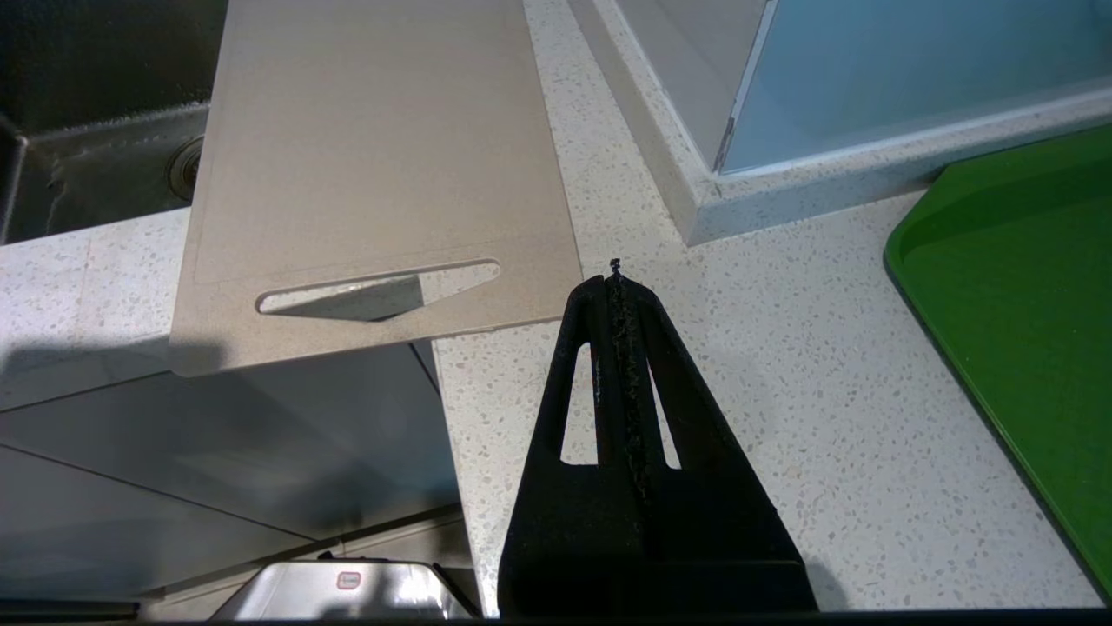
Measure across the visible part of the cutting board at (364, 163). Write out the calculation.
Real size ≈ 26.6 cm
Edges: (196, 190), (550, 135)
Size in pixels = √((550 − 196)² + (190 − 135)²) = 358 px
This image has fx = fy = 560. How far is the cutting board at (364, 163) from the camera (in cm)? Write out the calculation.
Depth = focal length × real size ÷ size in pixels = 560 × 26.6 ÷ 358 = 41.6 cm
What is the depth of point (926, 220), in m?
0.351
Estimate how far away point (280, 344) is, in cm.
34.5
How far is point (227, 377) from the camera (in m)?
0.382
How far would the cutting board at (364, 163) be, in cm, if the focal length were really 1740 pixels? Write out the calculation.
Depth = focal length × real size ÷ size in pixels = 1740 × 26.6 ÷ 358 = 129.3 cm
